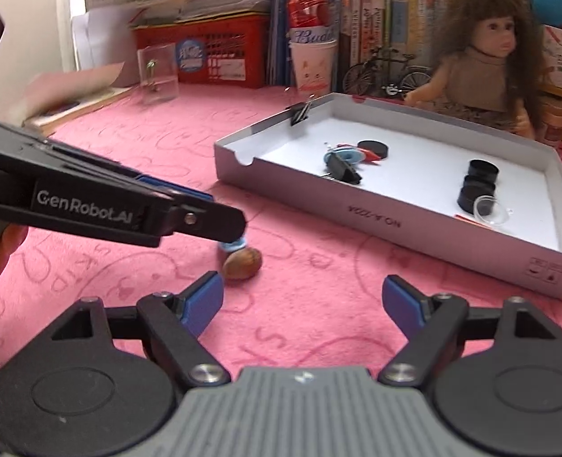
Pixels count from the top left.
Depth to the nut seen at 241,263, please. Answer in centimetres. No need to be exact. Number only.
19
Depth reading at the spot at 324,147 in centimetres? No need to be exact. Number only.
35
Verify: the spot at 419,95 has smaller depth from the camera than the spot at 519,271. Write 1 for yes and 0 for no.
0
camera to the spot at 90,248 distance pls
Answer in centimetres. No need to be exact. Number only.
22
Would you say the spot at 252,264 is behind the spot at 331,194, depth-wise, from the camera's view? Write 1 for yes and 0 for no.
0
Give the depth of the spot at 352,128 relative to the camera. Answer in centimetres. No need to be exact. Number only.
40
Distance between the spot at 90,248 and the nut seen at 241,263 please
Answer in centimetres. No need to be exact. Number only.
13
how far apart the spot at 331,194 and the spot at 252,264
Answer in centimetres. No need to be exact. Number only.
8
